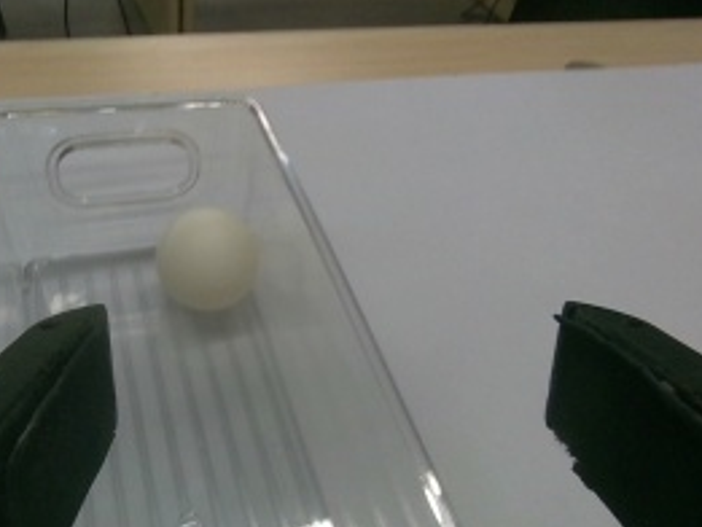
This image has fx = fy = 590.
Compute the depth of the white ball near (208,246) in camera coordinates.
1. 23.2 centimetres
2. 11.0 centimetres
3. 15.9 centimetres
1
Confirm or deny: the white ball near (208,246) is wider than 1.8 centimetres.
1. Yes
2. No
1
